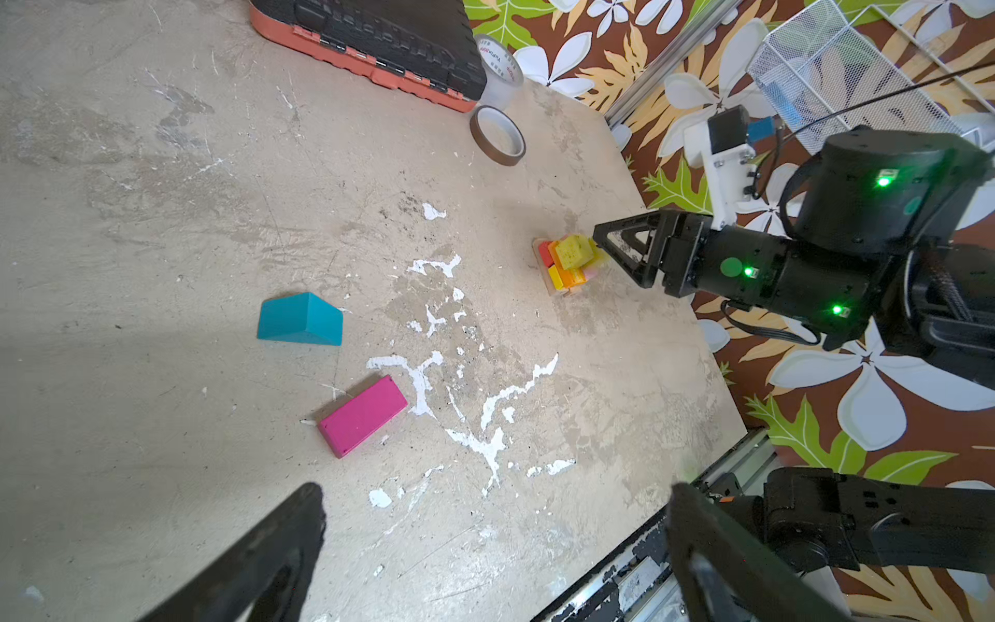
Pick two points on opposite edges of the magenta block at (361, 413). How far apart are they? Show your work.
Actual size ≈ 2.9 cm
Endpoints: (351, 399), (374, 432)
Size in pixels = √((374 − 351)² + (432 − 399)²) = 40 px
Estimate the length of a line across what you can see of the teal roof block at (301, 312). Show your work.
Actual size ≈ 3.5 cm
Endpoints: (299, 342), (303, 293)
Size in pixels = √((303 − 299)² + (342 − 293)²) = 49 px
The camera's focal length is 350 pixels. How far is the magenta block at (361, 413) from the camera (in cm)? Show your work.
Distance from the camera = focal length × actual size ÷ size in pixels = 350 × 2.9 ÷ 40 = 25.4 cm
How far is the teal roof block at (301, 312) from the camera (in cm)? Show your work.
Distance from the camera = focal length × actual size ÷ size in pixels = 350 × 3.5 ÷ 49 = 25.0 cm
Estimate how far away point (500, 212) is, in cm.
46.9
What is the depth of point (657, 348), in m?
0.565
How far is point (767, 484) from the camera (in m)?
0.418
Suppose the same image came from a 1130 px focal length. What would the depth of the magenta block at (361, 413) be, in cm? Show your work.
Distance from the camera = focal length × actual size ÷ size in pixels = 1130 × 2.9 ÷ 40 = 81.9 cm
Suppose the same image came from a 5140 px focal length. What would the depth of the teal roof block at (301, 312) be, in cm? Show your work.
Distance from the camera = focal length × actual size ÷ size in pixels = 5140 × 3.5 ÷ 49 = 367.1 cm
